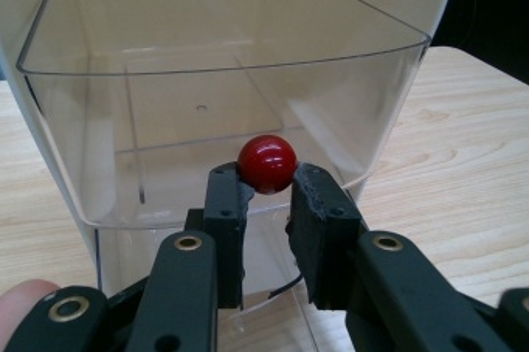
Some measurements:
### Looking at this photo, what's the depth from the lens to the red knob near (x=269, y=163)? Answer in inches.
About 4.1 inches from the camera.

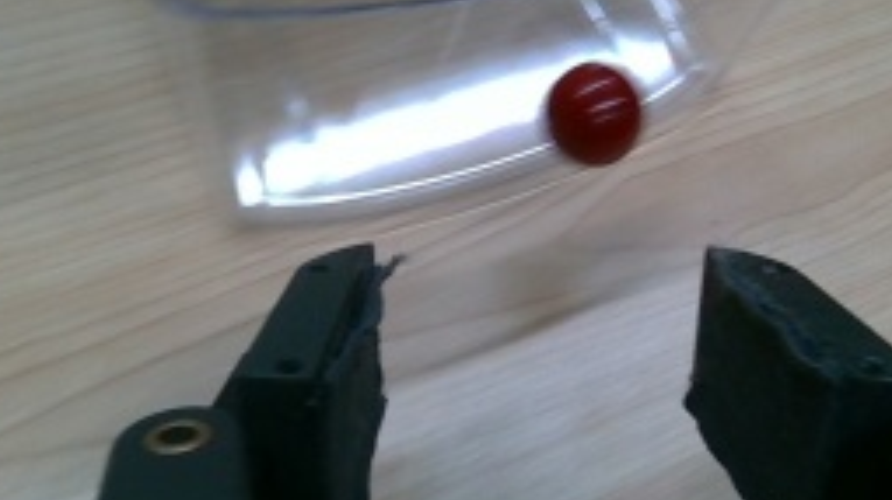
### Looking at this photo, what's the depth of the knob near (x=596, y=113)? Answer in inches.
About 5.0 inches from the camera.

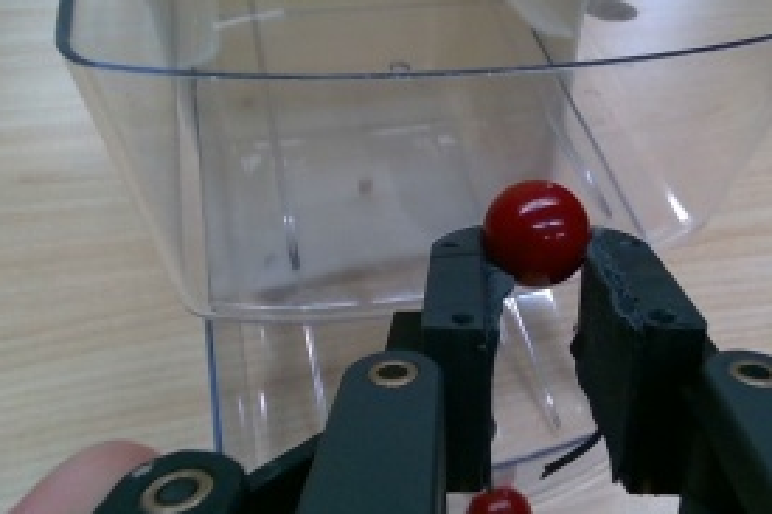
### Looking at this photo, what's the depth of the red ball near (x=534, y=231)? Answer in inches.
About 4.0 inches from the camera.

